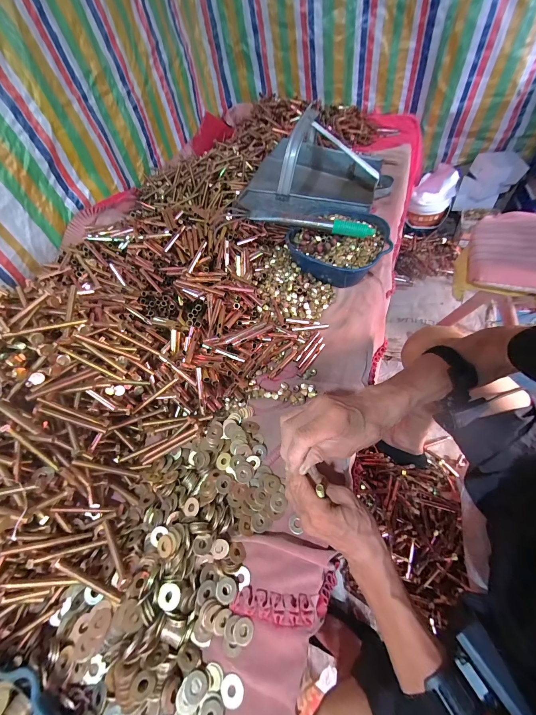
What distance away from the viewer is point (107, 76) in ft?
2.877

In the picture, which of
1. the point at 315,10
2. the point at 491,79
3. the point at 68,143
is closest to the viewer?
the point at 68,143

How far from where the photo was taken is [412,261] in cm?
133.9

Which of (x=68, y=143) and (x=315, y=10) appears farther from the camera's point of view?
(x=315, y=10)

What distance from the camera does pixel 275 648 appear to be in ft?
1.030

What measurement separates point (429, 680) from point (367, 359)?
432 mm

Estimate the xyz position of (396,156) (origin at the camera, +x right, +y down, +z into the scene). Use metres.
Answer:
(0.495, -0.773, 1.044)

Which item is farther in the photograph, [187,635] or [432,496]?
[432,496]

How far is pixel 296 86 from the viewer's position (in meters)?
1.219

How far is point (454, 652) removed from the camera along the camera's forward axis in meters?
0.268

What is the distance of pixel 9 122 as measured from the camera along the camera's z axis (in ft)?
2.271

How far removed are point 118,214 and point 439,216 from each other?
148.1 centimetres

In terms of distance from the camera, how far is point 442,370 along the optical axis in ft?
1.153

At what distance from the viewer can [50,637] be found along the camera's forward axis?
341 mm

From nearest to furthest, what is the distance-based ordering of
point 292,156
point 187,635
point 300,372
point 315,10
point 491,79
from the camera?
point 187,635, point 300,372, point 292,156, point 315,10, point 491,79

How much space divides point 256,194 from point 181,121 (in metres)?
0.838

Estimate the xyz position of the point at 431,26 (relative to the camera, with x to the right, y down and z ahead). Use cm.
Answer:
(70.7, -143.1, 117.1)

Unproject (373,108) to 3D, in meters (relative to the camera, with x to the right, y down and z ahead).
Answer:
(0.521, -1.228, 1.339)

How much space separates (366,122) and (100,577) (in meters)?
1.714

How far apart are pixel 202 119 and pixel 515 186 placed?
155.8 cm

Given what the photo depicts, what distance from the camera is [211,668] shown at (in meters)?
0.310

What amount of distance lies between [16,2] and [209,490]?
3.898ft

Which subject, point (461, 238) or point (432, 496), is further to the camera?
point (461, 238)
